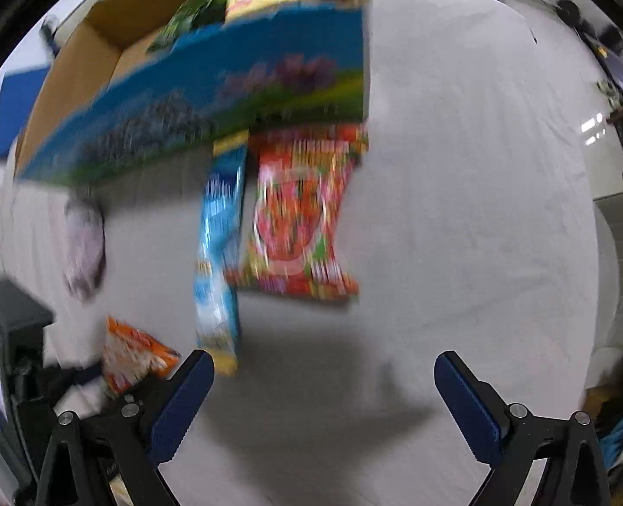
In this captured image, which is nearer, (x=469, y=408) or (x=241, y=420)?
(x=469, y=408)

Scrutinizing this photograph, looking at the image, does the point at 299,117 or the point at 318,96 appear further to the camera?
the point at 299,117

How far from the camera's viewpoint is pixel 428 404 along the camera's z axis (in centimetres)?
16.5

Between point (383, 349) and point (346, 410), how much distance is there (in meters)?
0.057

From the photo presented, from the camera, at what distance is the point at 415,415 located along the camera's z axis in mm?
167

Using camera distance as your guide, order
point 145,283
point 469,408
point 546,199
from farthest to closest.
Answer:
1. point 145,283
2. point 546,199
3. point 469,408

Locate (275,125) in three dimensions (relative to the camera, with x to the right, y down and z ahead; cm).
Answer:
(-3.0, -10.4, 20.0)

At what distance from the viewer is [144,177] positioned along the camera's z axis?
0.221m

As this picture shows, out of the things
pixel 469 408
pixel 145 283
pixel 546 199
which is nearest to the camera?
pixel 469 408

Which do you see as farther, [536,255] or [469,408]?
[536,255]

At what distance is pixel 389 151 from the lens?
0.596ft

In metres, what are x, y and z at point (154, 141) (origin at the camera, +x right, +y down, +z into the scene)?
(-0.142, -0.104, 0.198)

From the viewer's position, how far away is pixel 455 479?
15.2 cm

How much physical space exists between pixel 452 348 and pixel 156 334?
25.0 cm

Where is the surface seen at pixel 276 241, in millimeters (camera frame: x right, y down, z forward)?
(-23, -7, 177)

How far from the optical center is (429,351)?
0.169 meters

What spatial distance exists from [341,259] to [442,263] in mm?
72

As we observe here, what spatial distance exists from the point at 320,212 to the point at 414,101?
0.123 metres

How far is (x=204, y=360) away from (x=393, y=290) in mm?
129

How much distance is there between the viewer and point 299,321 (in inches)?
7.35

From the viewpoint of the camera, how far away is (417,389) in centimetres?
16.8

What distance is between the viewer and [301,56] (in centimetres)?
12.4

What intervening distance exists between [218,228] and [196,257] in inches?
1.41
